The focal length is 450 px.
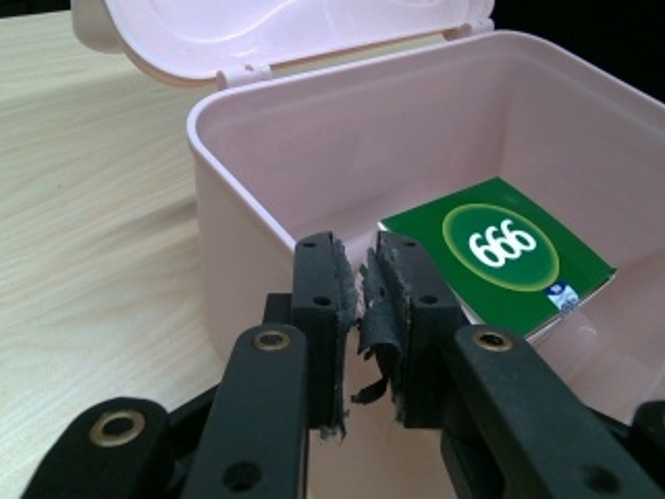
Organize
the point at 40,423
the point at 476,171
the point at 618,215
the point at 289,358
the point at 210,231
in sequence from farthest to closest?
1. the point at 476,171
2. the point at 618,215
3. the point at 40,423
4. the point at 210,231
5. the point at 289,358

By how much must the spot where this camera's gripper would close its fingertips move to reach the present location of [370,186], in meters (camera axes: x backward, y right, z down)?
(-0.147, 0.015, -0.038)

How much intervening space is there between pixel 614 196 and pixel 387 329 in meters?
0.23

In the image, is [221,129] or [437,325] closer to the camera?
[437,325]

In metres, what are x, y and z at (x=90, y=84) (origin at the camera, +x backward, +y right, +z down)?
(-0.364, -0.200, -0.136)

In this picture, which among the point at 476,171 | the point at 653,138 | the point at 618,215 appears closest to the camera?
the point at 653,138

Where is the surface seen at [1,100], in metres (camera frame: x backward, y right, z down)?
(-0.330, -0.250, -0.112)

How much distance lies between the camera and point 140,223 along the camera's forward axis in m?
0.28

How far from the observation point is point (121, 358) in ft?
0.72

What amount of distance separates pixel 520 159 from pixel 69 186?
28.9 centimetres

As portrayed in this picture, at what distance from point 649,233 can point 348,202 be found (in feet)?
0.54

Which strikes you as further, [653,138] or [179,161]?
[179,161]

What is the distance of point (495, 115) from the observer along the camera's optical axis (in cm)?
28.0

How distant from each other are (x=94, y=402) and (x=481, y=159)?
26.1 cm

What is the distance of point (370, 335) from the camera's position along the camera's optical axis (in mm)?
84

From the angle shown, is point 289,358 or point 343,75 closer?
point 289,358

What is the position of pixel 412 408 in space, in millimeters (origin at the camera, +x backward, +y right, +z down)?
(-82, 14, 29)

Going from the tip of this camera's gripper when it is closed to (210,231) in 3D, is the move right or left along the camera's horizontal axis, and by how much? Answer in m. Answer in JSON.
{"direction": "left", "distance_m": 0.051}

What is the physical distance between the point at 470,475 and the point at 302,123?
0.518ft

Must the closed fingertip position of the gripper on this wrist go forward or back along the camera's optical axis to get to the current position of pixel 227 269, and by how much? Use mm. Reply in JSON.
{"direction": "forward", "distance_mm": 56}

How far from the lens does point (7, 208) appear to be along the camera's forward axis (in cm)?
26.5

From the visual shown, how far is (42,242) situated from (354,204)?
0.594 feet

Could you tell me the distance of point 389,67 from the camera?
210 mm

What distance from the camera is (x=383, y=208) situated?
28.2 centimetres

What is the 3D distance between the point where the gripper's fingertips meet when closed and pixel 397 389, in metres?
0.04

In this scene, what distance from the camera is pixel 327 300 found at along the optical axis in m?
0.08

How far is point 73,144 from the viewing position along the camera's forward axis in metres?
0.31
